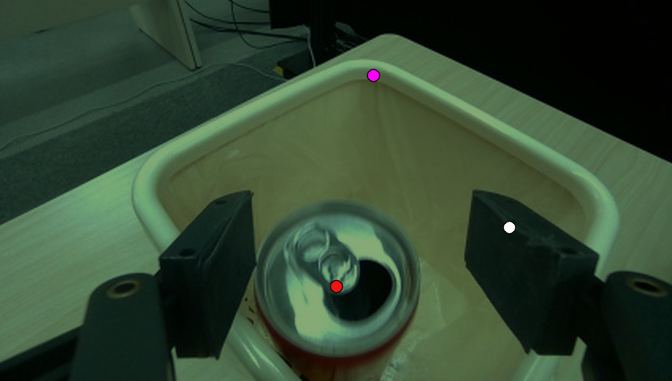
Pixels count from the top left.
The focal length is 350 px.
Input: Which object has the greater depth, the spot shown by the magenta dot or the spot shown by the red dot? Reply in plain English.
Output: The farther one is the spot shown by the magenta dot.
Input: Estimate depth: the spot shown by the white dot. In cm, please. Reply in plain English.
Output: It's 8.0 cm away.
